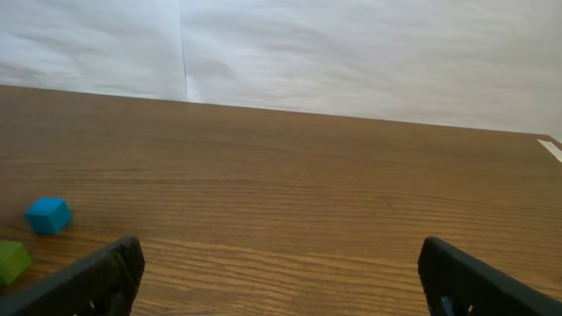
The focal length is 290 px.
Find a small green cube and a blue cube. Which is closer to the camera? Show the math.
Small green cube: at (14, 255), depth ≈ 25.5 cm
Blue cube: at (47, 214), depth ≈ 29.6 cm
Depths: 25.5 < 29.6
Answer: small green cube
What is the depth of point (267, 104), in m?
0.621
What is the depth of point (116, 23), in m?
0.554
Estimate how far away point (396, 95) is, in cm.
58.9
